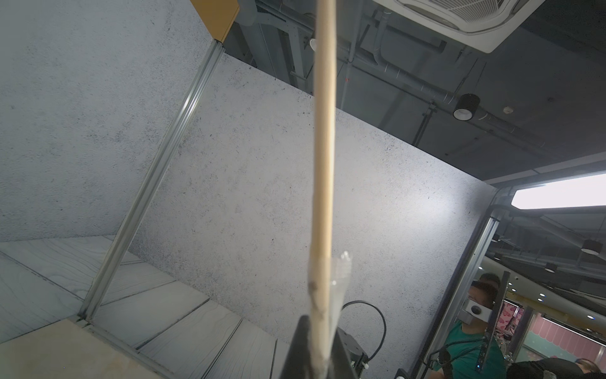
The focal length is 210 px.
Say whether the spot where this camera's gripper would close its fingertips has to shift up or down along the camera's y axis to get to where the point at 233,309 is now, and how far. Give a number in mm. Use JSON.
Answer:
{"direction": "down", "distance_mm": 285}

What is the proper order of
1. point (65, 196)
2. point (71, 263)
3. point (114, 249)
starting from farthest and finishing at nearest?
point (114, 249) > point (71, 263) > point (65, 196)

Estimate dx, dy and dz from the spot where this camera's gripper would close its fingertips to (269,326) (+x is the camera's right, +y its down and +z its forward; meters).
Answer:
(-0.135, 0.330, 0.596)

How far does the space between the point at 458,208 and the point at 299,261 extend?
531 mm

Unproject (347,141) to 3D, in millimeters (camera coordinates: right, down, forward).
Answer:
(123, -182, 699)

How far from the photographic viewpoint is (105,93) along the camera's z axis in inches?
19.31

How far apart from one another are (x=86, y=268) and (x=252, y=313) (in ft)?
1.691

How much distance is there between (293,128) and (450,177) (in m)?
0.527

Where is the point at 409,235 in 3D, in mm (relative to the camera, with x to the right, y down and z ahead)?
(315, 102, 677)

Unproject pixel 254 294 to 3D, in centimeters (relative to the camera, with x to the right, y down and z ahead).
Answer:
(-18.4, 28.8, 69.7)

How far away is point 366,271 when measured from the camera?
68.1 centimetres

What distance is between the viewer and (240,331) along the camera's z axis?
0.690 m

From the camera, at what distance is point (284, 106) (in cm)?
71.4

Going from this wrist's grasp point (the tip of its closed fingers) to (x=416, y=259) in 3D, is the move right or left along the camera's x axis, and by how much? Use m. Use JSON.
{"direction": "right", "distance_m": 0.335}

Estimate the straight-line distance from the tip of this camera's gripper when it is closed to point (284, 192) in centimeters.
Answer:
61.9

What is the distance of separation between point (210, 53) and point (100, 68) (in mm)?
323

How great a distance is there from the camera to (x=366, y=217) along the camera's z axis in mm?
686

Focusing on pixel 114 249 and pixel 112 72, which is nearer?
pixel 112 72

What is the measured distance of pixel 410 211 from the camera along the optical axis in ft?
2.231

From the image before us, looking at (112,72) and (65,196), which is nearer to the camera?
(112,72)

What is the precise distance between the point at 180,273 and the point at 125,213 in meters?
0.256

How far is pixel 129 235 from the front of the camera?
27.34 inches

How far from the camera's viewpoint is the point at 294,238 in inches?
27.40

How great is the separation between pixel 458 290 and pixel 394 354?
271 mm

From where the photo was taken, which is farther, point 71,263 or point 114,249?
point 114,249

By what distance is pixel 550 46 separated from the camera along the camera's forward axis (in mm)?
1544

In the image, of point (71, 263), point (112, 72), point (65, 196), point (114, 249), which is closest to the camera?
point (112, 72)
